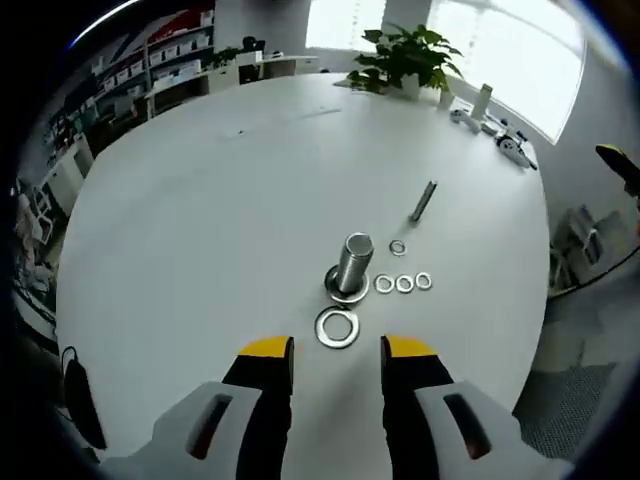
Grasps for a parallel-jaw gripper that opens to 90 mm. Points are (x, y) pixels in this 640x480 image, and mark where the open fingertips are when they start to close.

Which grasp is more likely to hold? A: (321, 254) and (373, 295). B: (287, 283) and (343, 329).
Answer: A

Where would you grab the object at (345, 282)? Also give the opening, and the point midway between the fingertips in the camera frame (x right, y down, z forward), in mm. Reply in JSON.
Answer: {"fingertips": [[324, 240], [380, 303]], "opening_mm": 64, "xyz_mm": [12, 18, 152]}

